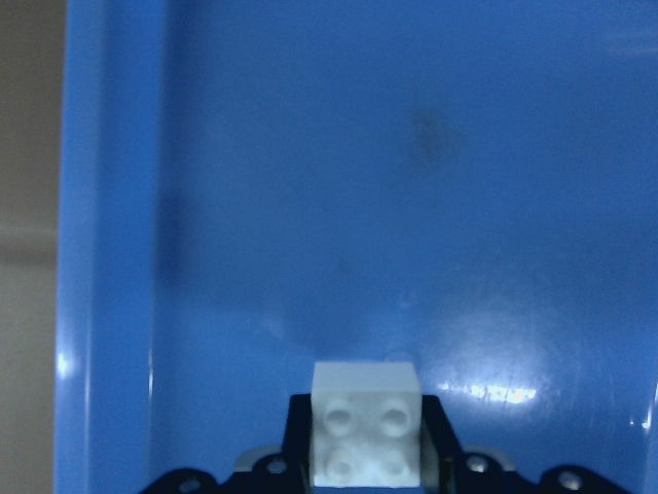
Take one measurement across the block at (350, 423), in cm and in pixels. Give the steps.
Real size ≈ 3.1 cm
Endpoints: (313, 423), (420, 425)
Apparent size = √((420 − 313)² + (425 − 423)²) = 107 px
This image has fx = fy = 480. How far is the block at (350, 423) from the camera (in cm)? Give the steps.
Depth = focal length × real size / apparent size = 480 × 3.1 / 107 = 13.9 cm
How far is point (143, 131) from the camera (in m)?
0.19
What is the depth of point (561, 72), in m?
0.19
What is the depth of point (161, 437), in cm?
21.1
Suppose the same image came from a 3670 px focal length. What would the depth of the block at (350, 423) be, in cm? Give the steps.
Depth = focal length × real size / apparent size = 3670 × 3.1 / 107 = 106.3 cm
